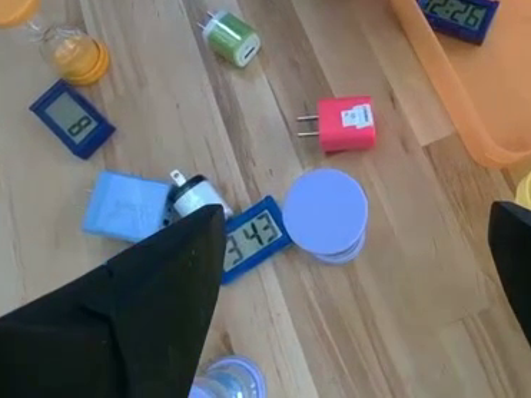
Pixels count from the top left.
Should the orange hourglass at x=10, y=0 be slid right or left to be centred horizontally, assuming the camera doesn't move?
right
Against the pink plug block at x=348, y=122, is the orange hourglass at x=10, y=0 positioned right or left in this shot?
left
in this photo, which way does the orange hourglass at x=10, y=0 have to slide to end up at the lavender hourglass at x=325, y=215: right or left?
right
Horizontal position check: is the lavender hourglass at x=325, y=215 right or left of the green roll in the image?
right
which way does the pink plug block at x=348, y=122 move in the image to get to the orange hourglass at x=10, y=0, up or down?
up
If the gripper were moved 31 centimeters forward, would its fingertips stop short of the orange hourglass at x=10, y=0?
no
